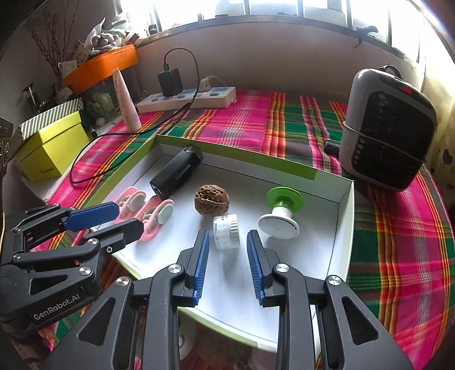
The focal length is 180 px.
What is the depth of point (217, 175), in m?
0.197
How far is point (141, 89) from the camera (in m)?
0.488
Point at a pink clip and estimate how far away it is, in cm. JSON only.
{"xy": [152, 208], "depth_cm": 16.1}
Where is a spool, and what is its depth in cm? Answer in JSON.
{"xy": [285, 201], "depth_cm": 13.6}
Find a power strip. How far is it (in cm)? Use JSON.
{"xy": [217, 96], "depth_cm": 31.4}
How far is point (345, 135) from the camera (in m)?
0.154
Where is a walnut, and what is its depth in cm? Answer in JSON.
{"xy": [212, 198], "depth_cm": 14.6}
